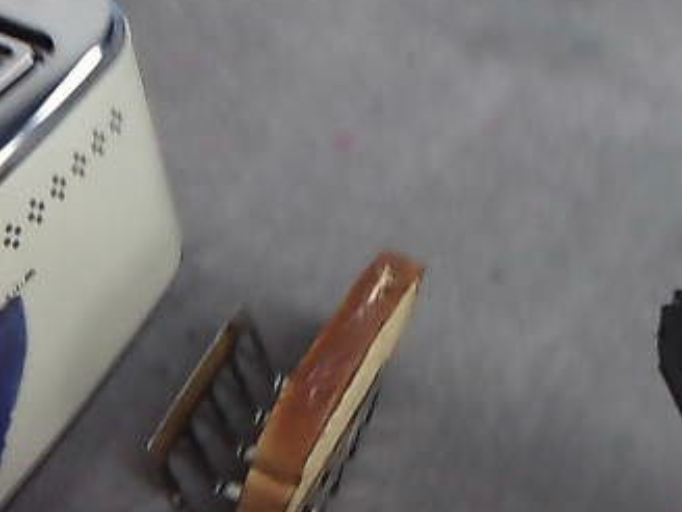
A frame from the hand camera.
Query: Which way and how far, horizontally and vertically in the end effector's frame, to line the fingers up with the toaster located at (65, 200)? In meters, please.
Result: 0.113 m left and 0.085 m down
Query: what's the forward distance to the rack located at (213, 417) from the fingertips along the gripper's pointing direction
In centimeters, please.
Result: approx. 26.6 cm
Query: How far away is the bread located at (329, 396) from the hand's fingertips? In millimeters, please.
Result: approx. 184 mm
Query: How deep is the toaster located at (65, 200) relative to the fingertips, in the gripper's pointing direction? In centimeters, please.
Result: approx. 23.1 cm
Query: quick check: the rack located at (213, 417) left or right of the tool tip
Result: left
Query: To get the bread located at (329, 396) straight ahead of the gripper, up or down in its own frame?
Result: down
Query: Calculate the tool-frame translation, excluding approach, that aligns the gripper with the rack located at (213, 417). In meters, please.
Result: 0.065 m left and 0.216 m down
